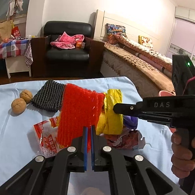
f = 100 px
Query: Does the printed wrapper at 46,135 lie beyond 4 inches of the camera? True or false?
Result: true
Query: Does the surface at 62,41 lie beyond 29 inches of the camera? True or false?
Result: true
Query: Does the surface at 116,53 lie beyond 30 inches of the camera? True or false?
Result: true
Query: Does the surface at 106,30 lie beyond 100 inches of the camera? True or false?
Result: false
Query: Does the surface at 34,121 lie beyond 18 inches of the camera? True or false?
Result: false
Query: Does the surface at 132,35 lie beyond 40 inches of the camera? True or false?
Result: true
